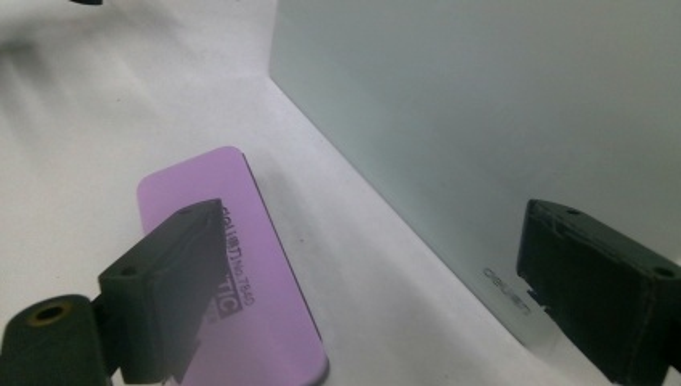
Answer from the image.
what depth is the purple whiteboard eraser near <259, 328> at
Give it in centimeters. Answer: 12.0 cm
